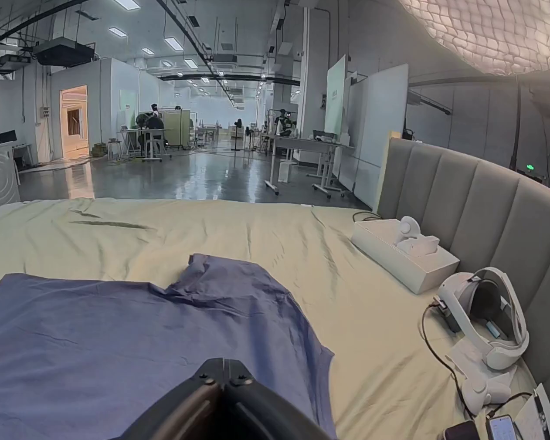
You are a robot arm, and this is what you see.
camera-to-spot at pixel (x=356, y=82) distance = 3.8 meters.
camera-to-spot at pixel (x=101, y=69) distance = 5.1 meters.
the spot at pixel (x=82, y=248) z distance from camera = 0.5 meters.
